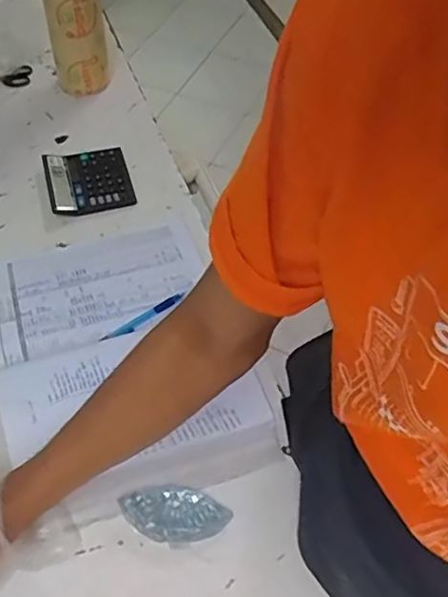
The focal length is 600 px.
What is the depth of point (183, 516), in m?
0.629
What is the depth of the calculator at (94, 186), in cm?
94.5
